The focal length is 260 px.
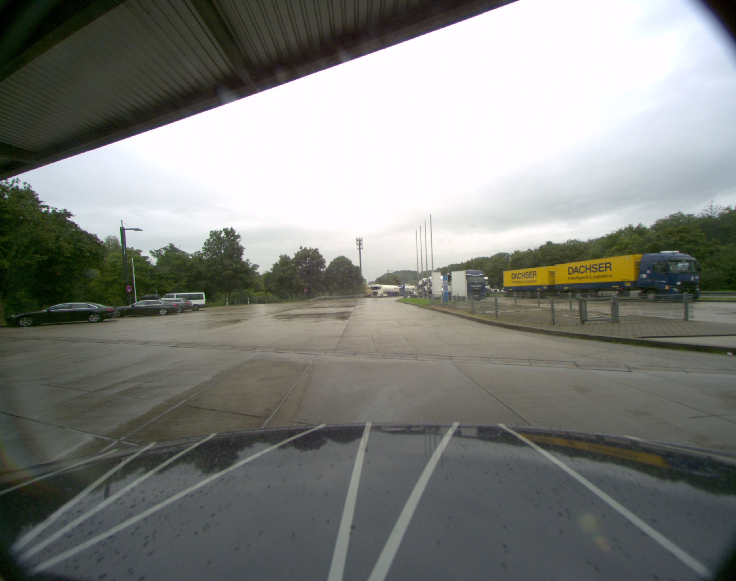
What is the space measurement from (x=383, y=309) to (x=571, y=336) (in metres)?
15.7

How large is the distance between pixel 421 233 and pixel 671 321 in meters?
26.3

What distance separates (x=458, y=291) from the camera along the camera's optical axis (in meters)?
24.3

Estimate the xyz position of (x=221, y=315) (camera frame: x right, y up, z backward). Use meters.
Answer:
(-12.73, -1.85, -22.16)

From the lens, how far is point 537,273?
104 feet

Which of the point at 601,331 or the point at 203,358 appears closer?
the point at 203,358

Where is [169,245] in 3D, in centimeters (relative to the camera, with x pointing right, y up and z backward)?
(-5851, 1395, -7568)

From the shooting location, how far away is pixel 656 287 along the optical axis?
2018cm

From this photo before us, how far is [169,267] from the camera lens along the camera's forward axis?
1493 inches

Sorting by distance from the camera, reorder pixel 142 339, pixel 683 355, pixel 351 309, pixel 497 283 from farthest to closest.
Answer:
1. pixel 497 283
2. pixel 351 309
3. pixel 142 339
4. pixel 683 355

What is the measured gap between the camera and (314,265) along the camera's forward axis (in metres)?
58.2

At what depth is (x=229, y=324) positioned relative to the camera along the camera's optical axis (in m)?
14.8

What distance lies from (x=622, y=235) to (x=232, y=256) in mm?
62726

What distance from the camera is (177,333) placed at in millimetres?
11938

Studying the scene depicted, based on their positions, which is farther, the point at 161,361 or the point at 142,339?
the point at 142,339

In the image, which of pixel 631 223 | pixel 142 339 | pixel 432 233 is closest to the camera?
pixel 142 339

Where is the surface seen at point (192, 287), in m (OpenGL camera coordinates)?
(-28.24, 0.95, -41.20)

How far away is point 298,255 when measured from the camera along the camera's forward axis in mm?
58258

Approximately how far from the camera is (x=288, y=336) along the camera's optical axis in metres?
9.92

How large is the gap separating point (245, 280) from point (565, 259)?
56.6 m

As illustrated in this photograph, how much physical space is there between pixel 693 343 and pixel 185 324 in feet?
69.1

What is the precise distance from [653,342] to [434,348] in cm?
526

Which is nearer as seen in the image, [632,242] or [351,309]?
[351,309]
